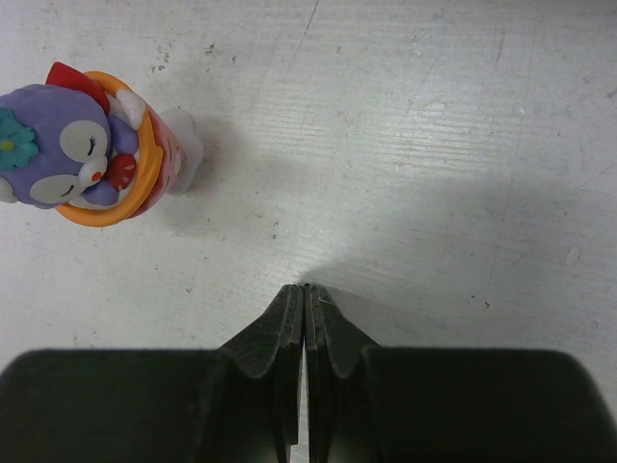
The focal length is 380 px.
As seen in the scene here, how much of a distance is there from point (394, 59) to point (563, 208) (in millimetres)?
75

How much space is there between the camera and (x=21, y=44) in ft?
0.638

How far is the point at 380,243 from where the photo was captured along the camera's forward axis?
0.142 meters

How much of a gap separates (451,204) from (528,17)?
2.49 inches

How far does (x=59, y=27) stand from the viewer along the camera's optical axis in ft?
0.607

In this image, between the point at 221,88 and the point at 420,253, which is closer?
the point at 420,253

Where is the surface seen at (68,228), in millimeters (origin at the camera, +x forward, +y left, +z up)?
(195, 123, 1)

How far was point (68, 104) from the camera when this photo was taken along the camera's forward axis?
103 millimetres

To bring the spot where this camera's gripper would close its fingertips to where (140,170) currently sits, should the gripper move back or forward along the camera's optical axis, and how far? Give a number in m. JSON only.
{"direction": "back", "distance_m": 0.027}

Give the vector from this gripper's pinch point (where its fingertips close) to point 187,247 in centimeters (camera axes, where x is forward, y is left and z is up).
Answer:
(2.2, 5.1, 1.1)

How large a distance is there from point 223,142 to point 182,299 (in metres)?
0.074

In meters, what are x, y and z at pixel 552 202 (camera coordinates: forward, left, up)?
(0.122, -0.080, 0.009)

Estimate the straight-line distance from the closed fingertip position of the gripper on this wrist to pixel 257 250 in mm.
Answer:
22

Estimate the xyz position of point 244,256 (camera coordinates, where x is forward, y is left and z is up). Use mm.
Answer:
(161, 26, -11)

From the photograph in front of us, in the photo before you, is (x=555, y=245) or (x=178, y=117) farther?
(x=178, y=117)

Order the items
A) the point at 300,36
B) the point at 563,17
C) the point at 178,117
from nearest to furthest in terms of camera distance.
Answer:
the point at 563,17
the point at 300,36
the point at 178,117

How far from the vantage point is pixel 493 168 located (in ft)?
0.415

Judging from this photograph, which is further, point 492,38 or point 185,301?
point 185,301

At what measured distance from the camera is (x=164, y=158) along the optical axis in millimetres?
128

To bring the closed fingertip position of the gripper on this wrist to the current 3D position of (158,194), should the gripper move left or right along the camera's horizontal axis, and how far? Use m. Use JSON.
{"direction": "left", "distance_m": 0.049}

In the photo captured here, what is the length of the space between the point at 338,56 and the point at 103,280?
153 mm

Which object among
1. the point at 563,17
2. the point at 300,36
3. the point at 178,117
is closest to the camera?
the point at 563,17

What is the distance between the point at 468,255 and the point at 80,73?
0.138 meters

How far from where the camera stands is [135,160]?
0.398 ft

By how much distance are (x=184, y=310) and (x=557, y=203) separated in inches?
6.07

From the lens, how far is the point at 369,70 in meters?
0.137

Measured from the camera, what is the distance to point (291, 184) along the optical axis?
0.151m
